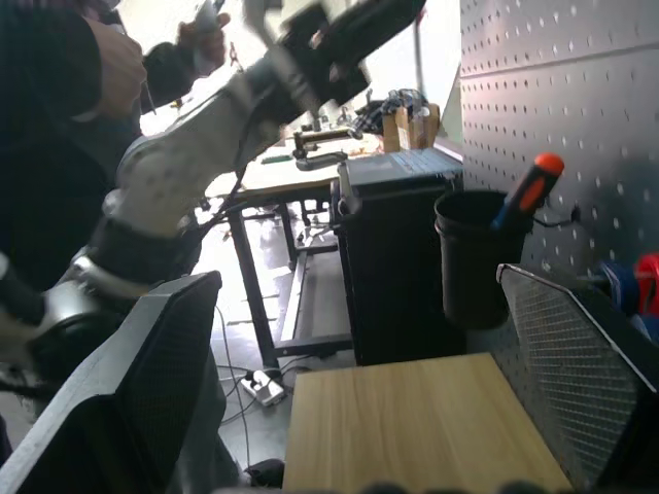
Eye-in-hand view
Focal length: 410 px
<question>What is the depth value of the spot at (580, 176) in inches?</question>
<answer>12.1 inches</answer>
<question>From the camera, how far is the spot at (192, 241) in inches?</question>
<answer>12.2 inches</answer>
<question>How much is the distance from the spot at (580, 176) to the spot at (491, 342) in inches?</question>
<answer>13.4 inches</answer>
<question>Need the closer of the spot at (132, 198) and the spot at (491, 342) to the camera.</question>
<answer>the spot at (132, 198)</answer>
